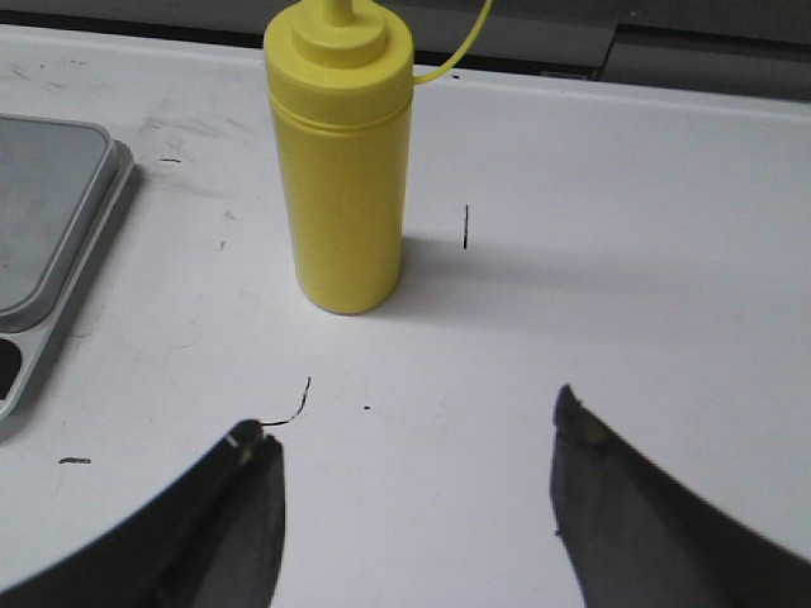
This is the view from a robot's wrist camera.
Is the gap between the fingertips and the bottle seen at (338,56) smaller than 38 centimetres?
yes

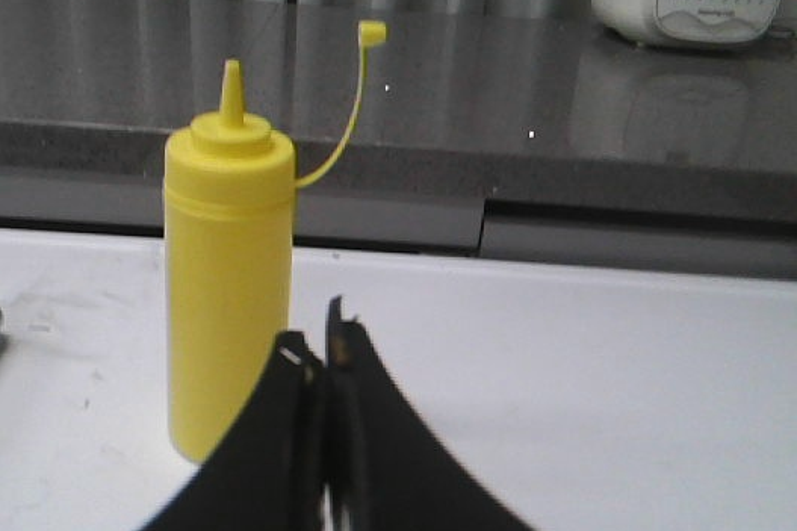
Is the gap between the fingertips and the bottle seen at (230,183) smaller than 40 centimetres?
yes

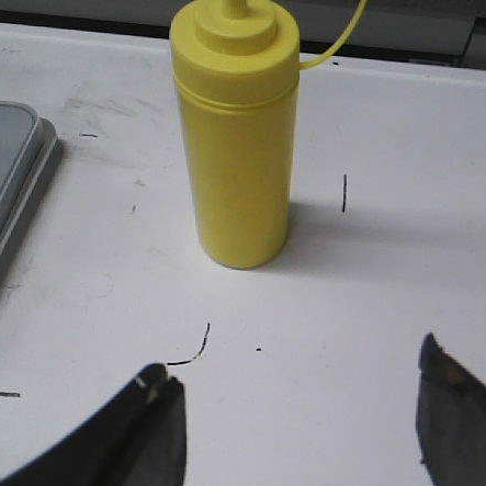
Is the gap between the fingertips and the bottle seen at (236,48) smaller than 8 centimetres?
no

